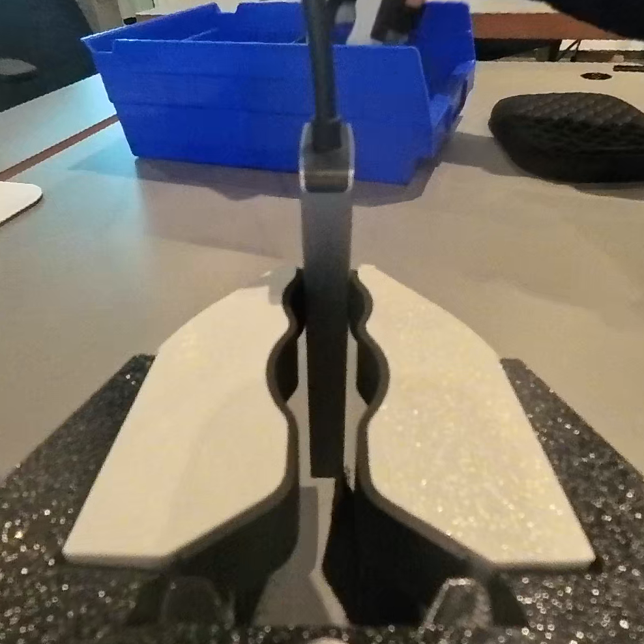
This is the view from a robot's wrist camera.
At what distance from the camera does the table near (577, 291) appear, in cm? Reply in plain English. 29.2 cm or so.
I need to know if the point at (83, 120) is closer than 79 cm to the camera. Answer yes or no. Yes
Guess how far the slim grey hub near (326, 264) is from the lens. I need it in cm. Reply in plain English. Roughly 11.2 cm from the viewpoint.
Please tell me the depth of the point at (473, 631) as seen from the camera. I need it in cm. Reply in plain English. Maybe 5.4 cm.
